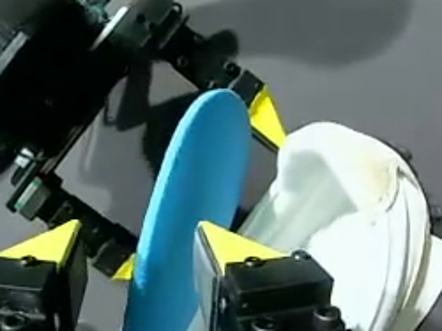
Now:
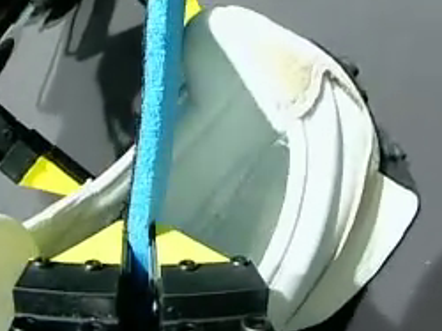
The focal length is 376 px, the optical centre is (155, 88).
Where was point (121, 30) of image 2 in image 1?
[162, 101]
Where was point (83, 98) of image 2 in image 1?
[132, 171]
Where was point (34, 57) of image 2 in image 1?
hidden
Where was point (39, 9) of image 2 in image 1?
hidden
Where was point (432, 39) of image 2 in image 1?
out of view
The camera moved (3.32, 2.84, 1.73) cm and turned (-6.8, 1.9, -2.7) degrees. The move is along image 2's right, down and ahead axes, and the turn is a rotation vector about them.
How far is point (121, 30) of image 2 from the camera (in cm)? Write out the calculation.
In image 1: (162, 101)
Lens distortion: small
Without the rotation = (162, 101) rotated by (6.8, -1.9, 2.7) degrees = (150, 56)
Parallax in x = 150 - 121 = 29 px
Pixels from centre = 150 - 155 = -5 px
Depth = (focal length × move right - pixels from centre × move ahead) / parallax = (376 × 3.32 - (-5) × 1.73) / 29 = (1248.32 - (-8.65)) / 29 = 1256.97 / 29 = 43.3 cm
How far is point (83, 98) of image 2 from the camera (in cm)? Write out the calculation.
In image 1: (132, 171)
Lens distortion: small
Without the rotation = (132, 171) rotated by (6.8, -1.9, 2.7) degrees = (117, 124)
Parallax in x = 117 - 83 = 34 px
Pixels from centre = 117 - 155 = -38 px
Depth = (focal length × move right - pixels from centre × move ahead) / parallax = (376 × 3.32 - (-38) × 1.73) / 34 = (1248.32 - (-65.74)) / 34 = 1314.06 / 34 = 38.6 cm
